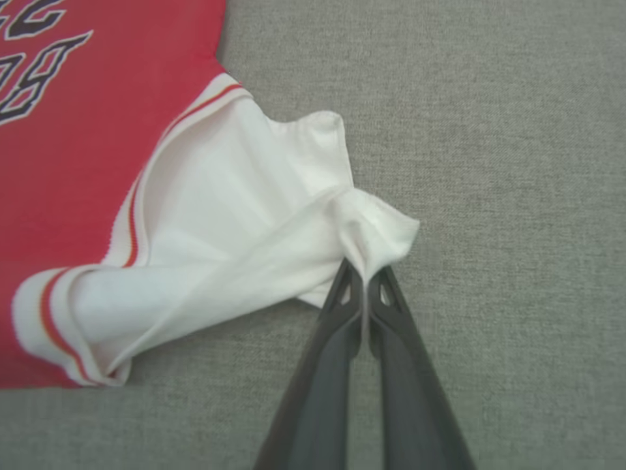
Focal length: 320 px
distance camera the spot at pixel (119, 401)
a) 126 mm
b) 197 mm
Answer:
a
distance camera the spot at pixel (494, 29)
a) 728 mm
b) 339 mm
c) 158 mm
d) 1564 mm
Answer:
c
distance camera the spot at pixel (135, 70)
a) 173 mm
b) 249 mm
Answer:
a
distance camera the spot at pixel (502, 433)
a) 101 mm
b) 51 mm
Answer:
a
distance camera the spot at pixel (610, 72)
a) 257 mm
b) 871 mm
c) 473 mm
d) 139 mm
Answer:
d
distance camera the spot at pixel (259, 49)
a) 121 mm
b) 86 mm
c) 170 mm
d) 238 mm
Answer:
c
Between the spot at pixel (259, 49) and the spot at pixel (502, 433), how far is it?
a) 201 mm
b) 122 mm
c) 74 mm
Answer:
a
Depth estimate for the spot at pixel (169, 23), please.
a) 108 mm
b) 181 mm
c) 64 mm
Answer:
b
